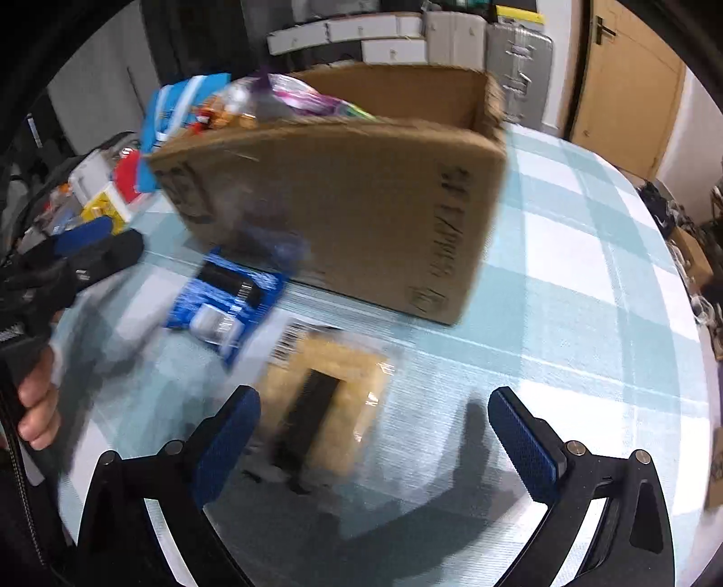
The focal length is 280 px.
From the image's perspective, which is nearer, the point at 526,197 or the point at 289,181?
the point at 289,181

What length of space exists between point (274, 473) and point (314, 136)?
0.496 feet

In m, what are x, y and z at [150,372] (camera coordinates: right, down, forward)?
(-0.163, 0.044, 0.150)

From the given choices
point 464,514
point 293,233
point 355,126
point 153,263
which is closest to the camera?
point 355,126

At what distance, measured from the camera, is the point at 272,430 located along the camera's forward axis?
4.67 inches

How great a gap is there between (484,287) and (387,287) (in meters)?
0.068

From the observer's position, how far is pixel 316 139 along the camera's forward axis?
0.086 metres

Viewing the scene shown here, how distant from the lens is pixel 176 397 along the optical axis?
14.0 centimetres

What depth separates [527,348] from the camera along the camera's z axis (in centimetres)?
14.5

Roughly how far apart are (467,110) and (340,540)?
0.303 meters

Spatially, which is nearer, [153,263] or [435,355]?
[435,355]

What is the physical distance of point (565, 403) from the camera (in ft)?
0.407

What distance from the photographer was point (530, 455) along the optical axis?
0.073 meters

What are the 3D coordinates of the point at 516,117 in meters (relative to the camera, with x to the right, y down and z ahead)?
(0.832, -1.137, 1.165)

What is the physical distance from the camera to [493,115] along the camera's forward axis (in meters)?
0.074

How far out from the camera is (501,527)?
0.309ft

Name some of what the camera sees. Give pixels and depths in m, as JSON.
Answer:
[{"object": "box", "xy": [353, 203], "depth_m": 0.108}]

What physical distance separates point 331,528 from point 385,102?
308 mm
